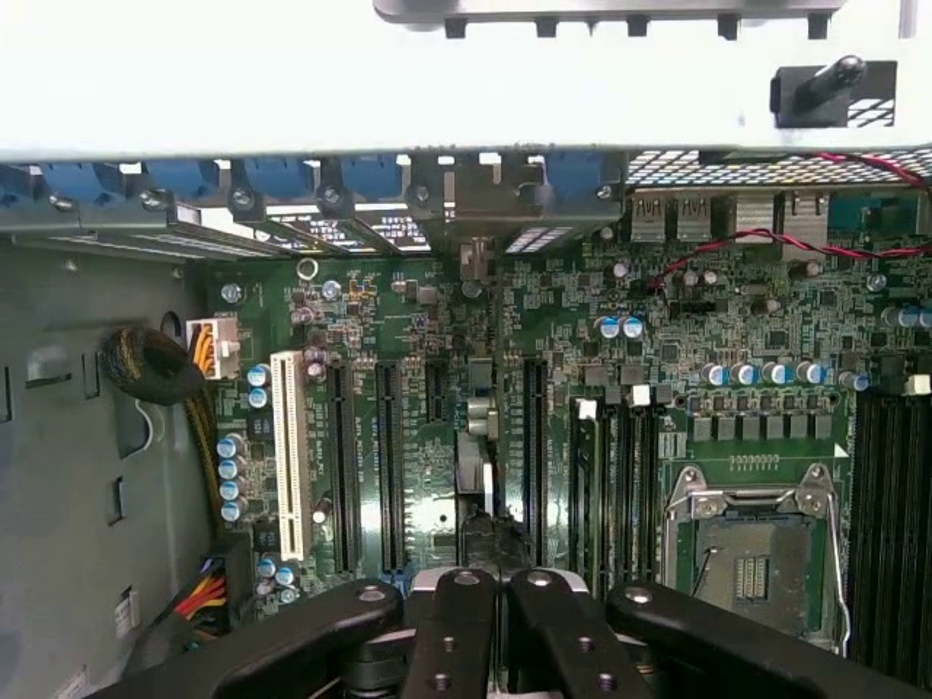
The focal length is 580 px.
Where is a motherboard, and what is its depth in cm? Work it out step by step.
Position in the image: (629, 399)
Opposite edges: (215, 399), (858, 438)
Apparent span = √((858 − 215)² + (438 − 399)²) = 644 px
Real span ≈ 27.7 cm
Depth = focal length × real span ÷ apparent span = 580 × 27.7 ÷ 644 = 24.9 cm
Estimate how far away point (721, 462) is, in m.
0.246
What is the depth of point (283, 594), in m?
0.248
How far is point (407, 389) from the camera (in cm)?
24.2
